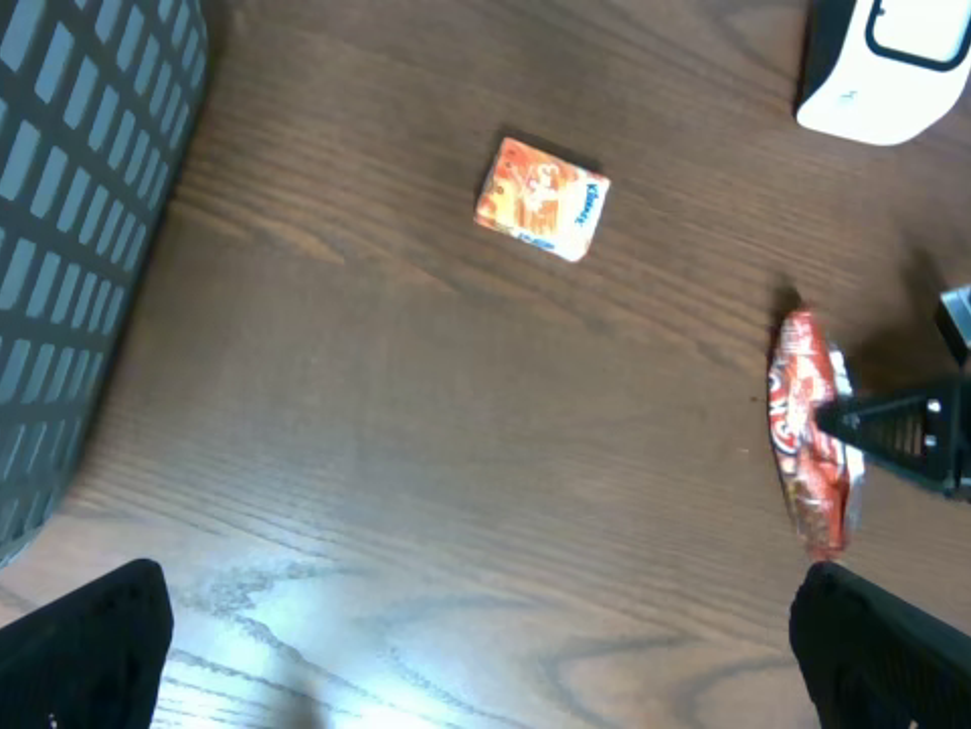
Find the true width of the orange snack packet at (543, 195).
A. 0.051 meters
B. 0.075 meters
B. 0.075 meters
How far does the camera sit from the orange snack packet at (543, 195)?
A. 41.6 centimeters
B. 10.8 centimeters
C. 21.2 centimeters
A. 41.6 centimeters
